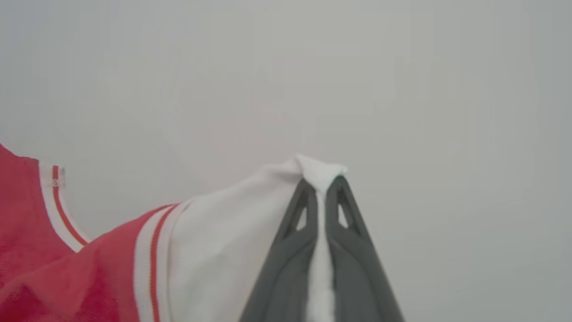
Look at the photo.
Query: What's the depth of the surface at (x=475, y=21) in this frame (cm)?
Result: About 31.4 cm.
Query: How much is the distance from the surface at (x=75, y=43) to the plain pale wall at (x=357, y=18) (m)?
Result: About 0.350 m.
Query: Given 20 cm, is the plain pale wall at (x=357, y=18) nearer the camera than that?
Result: No.
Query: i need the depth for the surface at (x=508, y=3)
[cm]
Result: About 30.3 cm.
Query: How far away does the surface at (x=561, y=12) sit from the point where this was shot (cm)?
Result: About 29.5 cm.
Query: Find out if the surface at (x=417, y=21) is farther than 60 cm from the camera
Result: No.
